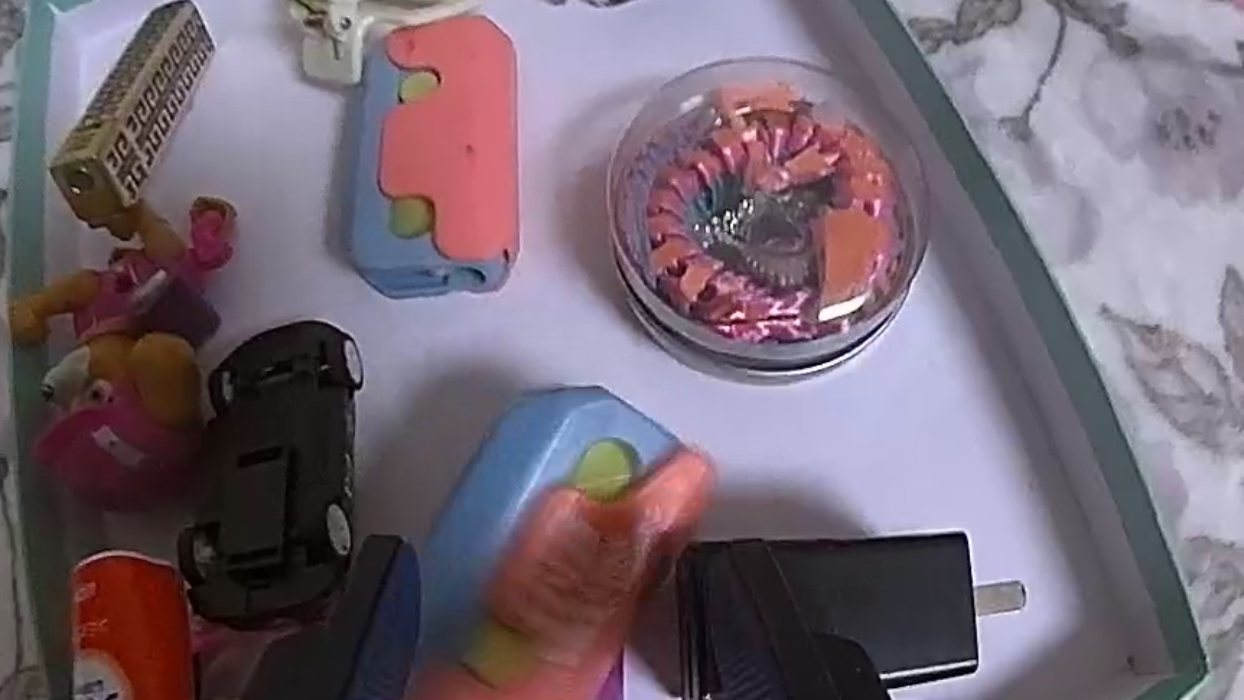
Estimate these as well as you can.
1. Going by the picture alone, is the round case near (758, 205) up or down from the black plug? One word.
Up.
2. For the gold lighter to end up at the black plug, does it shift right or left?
Right.
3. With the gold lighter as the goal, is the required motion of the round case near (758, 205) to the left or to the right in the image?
Left.
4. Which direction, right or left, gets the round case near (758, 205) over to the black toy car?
Left.
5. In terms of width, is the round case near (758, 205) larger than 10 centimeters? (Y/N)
N.
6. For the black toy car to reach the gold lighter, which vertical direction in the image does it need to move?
Up.
